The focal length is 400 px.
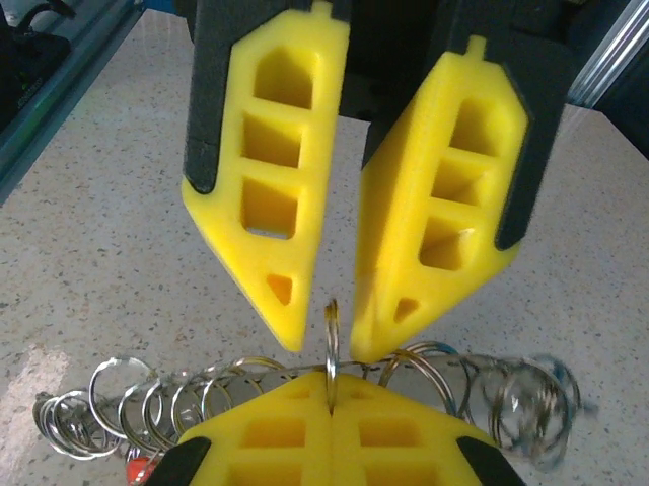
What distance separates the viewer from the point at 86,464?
0.177m

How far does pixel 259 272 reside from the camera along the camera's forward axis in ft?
0.240

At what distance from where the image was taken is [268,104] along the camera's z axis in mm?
69

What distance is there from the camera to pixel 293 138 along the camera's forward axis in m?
0.073

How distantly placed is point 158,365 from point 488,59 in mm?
210

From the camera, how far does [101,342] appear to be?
0.701 ft

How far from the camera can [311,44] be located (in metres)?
0.068

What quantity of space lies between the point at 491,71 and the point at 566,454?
0.822 feet

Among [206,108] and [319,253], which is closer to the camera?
[206,108]

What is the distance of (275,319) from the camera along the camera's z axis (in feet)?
0.247

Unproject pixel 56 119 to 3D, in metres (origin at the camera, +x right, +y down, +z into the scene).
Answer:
(-0.224, -0.106, 0.326)

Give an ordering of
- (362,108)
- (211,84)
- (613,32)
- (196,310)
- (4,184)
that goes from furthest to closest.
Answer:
(613,32)
(4,184)
(196,310)
(362,108)
(211,84)

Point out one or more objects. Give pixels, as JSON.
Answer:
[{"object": "thin silver keyring", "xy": [331, 329]}]

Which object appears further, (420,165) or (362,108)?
(362,108)

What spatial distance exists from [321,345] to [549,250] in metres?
0.247

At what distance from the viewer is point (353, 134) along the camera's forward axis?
1.369ft

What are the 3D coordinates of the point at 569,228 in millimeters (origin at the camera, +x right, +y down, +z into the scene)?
(245, -19, 397)

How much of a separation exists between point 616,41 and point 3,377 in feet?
2.792
